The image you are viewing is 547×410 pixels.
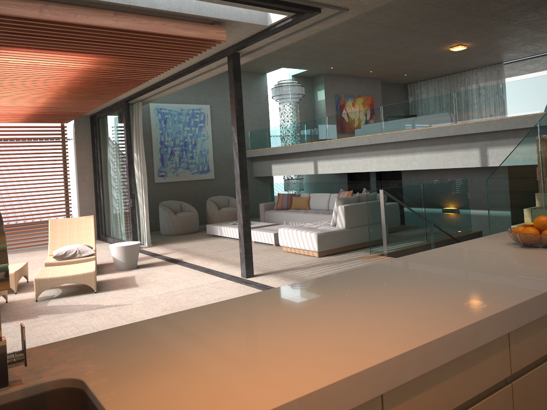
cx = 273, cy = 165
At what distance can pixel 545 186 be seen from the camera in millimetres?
6080

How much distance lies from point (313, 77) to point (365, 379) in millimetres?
14669

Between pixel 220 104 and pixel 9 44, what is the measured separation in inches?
349

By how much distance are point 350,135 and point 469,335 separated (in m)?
9.20

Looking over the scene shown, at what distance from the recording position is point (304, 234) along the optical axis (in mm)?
7355

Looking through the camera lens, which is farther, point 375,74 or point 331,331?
point 375,74

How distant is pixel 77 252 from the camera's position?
275 inches

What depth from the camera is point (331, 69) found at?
14374 millimetres

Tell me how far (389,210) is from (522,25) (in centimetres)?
643

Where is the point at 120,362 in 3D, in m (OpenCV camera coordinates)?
(-0.41, 0.53, 1.28)

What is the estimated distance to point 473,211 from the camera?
32.9 ft

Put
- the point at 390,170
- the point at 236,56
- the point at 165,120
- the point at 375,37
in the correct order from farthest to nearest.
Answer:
the point at 165,120, the point at 375,37, the point at 390,170, the point at 236,56

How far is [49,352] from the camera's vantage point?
139 centimetres

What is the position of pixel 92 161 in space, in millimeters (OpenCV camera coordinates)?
(-4320, -93, 11245)

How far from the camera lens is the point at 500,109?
7650mm

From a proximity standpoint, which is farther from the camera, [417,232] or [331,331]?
[417,232]

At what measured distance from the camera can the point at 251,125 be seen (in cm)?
1391

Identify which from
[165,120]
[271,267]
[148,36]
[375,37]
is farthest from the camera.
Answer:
[165,120]

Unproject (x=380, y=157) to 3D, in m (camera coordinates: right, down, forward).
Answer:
(2.24, -0.16, 9.88)

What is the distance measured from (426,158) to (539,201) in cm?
308

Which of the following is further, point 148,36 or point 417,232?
point 417,232

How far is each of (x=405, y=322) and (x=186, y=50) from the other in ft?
14.5

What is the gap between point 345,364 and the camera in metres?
1.17
